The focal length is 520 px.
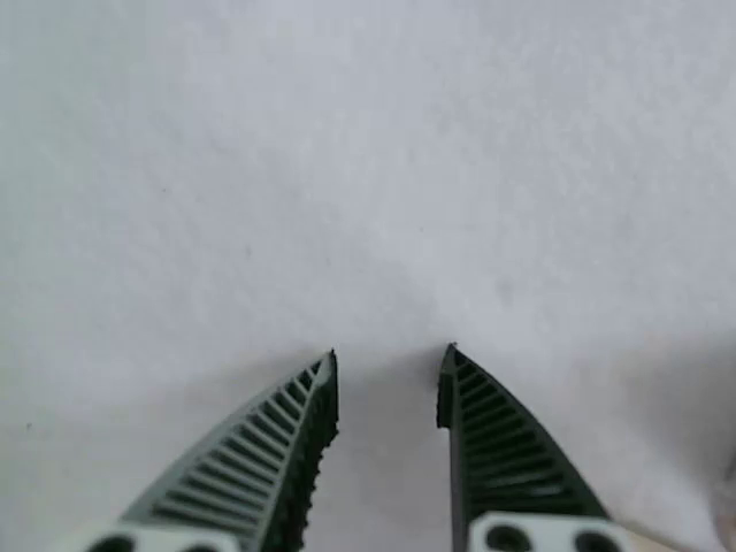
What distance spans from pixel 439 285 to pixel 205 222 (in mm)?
58

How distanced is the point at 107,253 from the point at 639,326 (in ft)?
0.42

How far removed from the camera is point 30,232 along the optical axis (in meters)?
0.12

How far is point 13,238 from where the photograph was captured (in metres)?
0.12

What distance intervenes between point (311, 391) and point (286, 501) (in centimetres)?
2.7

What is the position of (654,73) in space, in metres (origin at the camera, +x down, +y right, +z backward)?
(-0.047, 0.065, -0.119)

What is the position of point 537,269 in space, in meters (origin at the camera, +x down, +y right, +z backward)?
(-0.002, 0.041, -0.125)

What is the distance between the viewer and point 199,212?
123 mm

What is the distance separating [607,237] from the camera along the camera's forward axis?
0.405 ft

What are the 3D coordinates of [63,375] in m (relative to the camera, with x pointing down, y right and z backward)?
(0.025, -0.076, -0.131)

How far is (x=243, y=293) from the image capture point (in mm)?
126

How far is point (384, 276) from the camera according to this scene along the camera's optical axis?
12.5 cm

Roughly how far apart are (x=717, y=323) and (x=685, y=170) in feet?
0.12

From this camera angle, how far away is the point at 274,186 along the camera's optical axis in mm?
122

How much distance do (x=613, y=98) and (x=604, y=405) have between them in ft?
0.24

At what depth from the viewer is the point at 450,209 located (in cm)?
12.3

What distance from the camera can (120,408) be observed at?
0.431ft

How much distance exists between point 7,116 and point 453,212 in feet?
0.35
